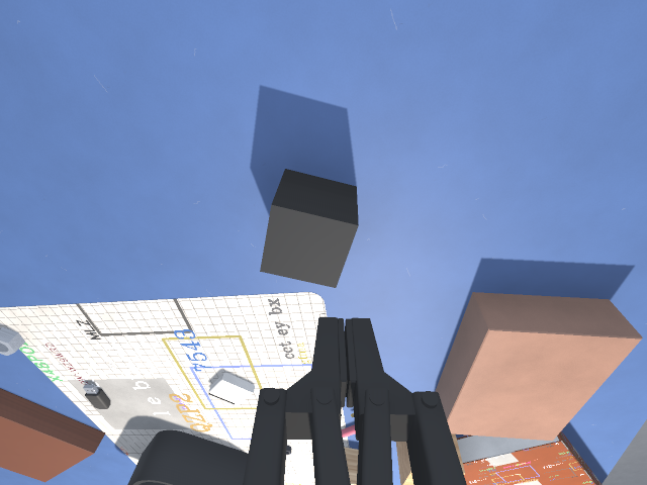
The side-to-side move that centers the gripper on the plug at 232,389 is 10.9 cm to the left.
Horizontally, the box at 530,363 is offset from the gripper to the right.
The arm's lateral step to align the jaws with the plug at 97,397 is 27.5 cm to the left.
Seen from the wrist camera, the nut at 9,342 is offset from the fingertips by 32.6 cm to the left.
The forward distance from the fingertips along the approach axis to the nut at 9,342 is 13.5 cm.
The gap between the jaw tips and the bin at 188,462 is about 43.6 cm.
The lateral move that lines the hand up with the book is 22.3 cm to the right.
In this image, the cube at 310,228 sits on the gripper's left.
